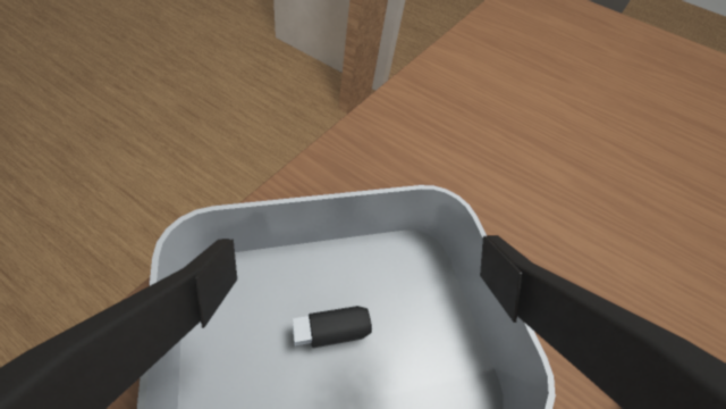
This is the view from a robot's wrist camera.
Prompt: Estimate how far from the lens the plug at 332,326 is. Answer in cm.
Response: Around 23.2 cm.

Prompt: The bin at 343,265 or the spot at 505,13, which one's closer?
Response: The bin at 343,265.

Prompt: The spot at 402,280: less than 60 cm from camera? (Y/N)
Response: Y.

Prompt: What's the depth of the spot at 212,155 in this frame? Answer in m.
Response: Around 1.514 m.

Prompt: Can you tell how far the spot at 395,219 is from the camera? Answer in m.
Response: Around 0.287 m.

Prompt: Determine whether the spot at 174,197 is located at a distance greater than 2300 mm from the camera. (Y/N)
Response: N.

